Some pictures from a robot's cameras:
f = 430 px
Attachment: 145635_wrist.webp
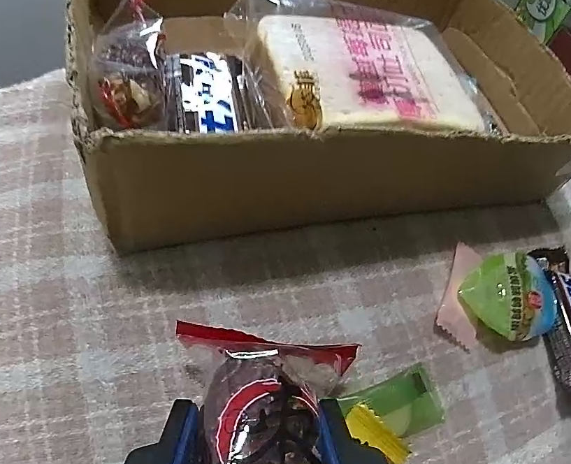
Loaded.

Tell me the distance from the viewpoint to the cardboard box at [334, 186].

15.2 cm.

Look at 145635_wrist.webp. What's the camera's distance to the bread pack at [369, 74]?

18.0 cm.

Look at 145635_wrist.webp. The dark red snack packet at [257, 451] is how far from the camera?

9.5 cm.

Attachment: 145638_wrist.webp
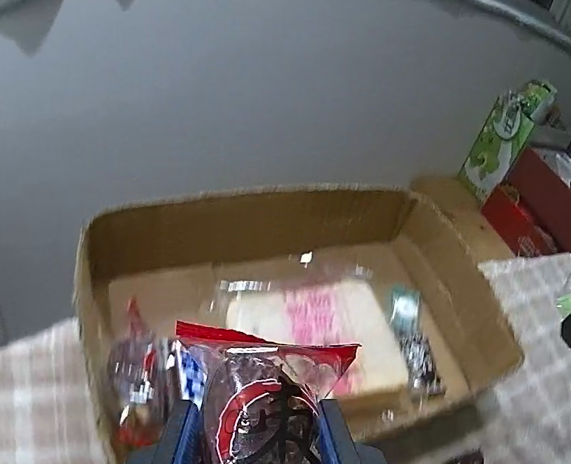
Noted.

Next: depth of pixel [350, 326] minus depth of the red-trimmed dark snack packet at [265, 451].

15.7 cm.

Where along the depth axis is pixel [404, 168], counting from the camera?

91.9 cm.

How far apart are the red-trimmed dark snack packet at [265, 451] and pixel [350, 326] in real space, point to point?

16.3 cm.

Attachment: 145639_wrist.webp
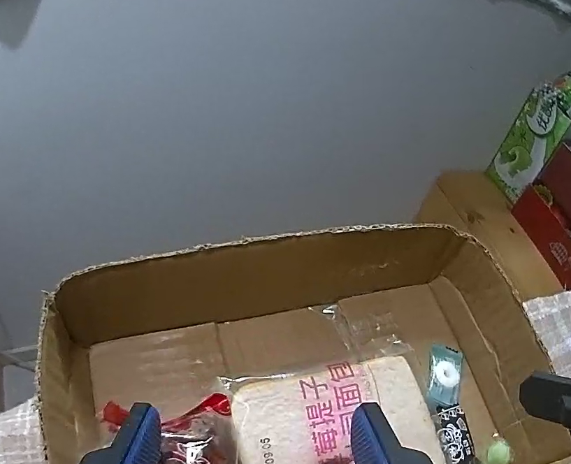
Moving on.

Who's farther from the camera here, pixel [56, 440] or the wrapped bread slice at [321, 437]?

The wrapped bread slice at [321, 437].

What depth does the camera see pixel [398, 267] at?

28.1 cm.

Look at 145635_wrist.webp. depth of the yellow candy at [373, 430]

13.0 cm.

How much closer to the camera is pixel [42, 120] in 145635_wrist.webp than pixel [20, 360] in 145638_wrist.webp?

4.8 cm.

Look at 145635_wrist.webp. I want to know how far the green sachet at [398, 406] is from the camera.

14.4 cm.

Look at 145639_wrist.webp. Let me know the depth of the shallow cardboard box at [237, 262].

22.8 cm.

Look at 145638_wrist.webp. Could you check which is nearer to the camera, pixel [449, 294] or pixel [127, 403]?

Pixel [127, 403].

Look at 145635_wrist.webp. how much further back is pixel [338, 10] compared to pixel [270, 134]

7.3 cm.

